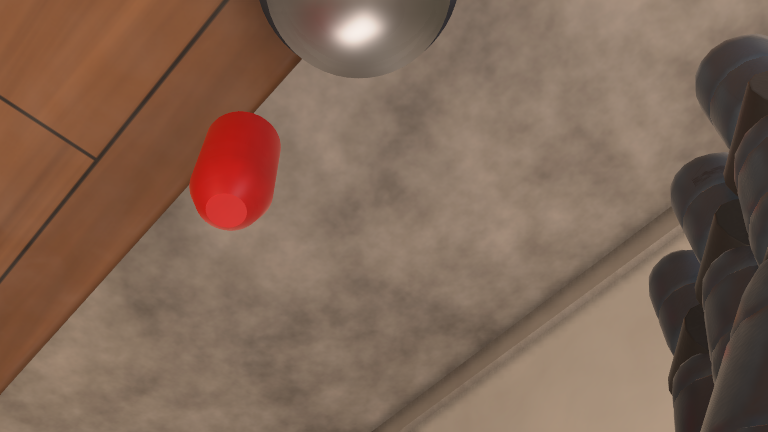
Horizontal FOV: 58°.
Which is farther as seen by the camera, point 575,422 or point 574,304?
point 574,304

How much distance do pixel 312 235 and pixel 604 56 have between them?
67.4 centimetres

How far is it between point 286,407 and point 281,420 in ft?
0.17

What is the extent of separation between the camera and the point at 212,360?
1.66m

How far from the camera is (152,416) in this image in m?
1.76

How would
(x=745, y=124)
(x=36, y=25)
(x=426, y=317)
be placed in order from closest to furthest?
(x=745, y=124)
(x=36, y=25)
(x=426, y=317)

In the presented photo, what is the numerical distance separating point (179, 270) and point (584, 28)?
0.95m

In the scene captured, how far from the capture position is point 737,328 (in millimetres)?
68

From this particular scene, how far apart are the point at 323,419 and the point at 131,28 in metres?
1.56

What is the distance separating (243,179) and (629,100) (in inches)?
47.19

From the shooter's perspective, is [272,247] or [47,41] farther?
[272,247]

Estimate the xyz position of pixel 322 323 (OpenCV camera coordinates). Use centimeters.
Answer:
(-14.1, 24.7, 161.0)

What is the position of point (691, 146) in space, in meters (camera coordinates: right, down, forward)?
(0.613, -0.138, 1.395)

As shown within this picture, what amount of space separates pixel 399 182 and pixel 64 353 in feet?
2.92

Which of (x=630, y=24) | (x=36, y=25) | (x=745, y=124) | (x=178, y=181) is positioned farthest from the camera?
(x=630, y=24)

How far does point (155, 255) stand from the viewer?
148.3cm

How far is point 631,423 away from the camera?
4.150 ft

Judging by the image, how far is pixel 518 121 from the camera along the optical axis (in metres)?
1.35

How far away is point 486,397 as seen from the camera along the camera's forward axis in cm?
159.7

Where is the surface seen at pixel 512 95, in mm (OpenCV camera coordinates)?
(242, -227, 1316)

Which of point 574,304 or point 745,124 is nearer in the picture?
point 745,124

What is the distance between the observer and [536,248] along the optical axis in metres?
1.52

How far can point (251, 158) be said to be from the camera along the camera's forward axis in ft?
0.92
